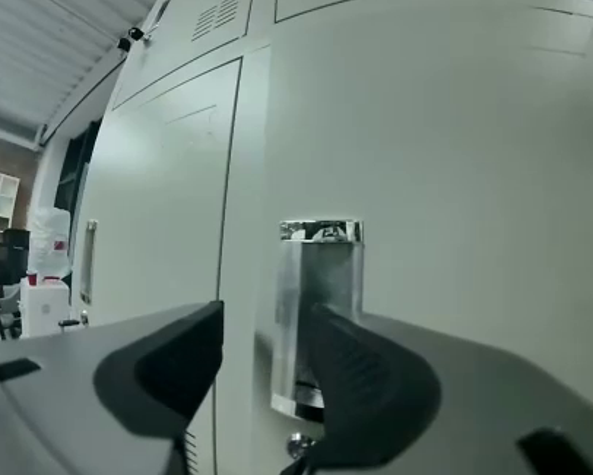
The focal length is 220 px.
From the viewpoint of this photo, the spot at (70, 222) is 71.5 inches away.
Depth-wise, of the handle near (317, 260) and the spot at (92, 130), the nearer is the handle near (317, 260).
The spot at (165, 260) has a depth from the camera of 6.2 inches.
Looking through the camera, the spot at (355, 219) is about 4.4 inches away.
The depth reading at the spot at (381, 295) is 4.2 inches.
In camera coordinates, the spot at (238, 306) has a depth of 5.2 inches.
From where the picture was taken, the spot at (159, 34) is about 8.6 inches away.
